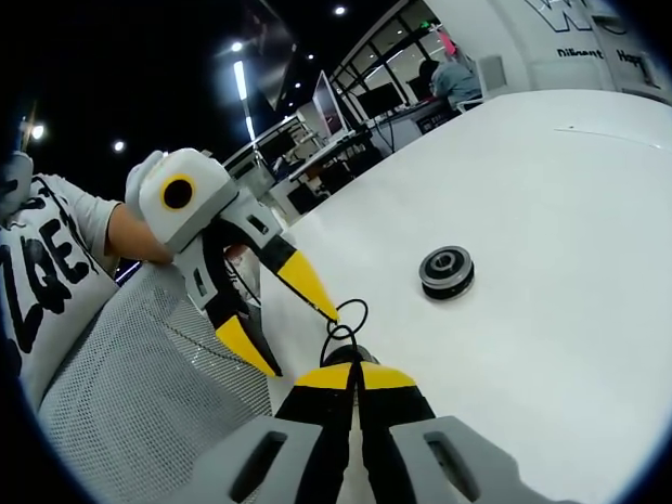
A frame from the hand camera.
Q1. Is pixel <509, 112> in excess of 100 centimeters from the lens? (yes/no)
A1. no

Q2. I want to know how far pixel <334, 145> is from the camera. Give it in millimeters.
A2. approx. 680 millimeters

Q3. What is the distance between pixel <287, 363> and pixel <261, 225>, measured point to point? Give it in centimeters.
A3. approx. 12.8 centimeters

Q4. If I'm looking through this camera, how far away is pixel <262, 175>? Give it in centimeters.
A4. approx. 406.9 centimeters

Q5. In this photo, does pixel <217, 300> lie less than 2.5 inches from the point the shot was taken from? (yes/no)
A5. no

